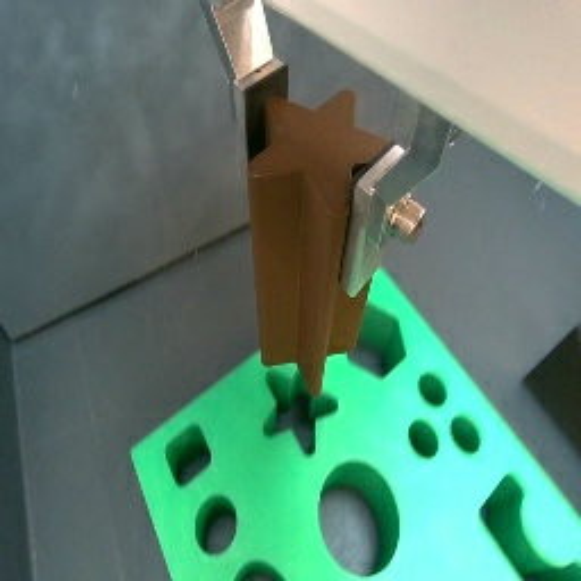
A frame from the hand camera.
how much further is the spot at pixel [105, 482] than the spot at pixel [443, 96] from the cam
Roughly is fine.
Looks like 21 centimetres.

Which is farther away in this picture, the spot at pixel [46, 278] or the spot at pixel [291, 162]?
The spot at pixel [46, 278] is further away.

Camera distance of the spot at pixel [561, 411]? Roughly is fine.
I'd estimate 31 centimetres.

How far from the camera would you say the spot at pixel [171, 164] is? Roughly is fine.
It's roughly 36 centimetres from the lens.

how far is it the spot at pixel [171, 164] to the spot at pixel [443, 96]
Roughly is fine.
~33 centimetres

